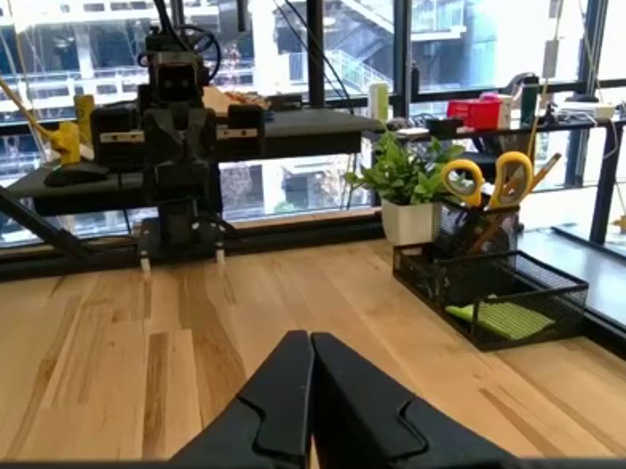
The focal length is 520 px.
Question: Would shoving the yellow-handled scissors leftward bring it closer to the middle of the picture?
Answer: yes

Question: Imagine arms parked at each side of the frame. Which arm, left or right, would need to stretch less to reach the yellow-handled scissors?
Answer: right

